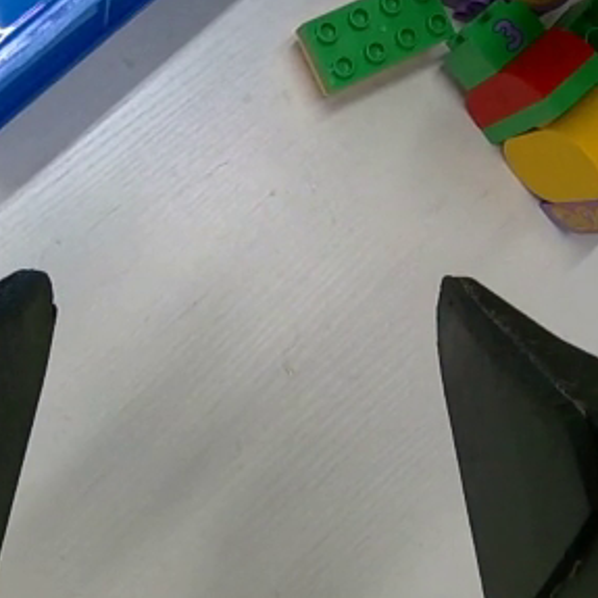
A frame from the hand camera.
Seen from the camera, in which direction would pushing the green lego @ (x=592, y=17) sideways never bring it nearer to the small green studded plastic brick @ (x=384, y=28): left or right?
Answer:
right
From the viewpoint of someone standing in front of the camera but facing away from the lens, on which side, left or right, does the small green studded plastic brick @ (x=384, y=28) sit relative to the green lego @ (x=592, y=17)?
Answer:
left
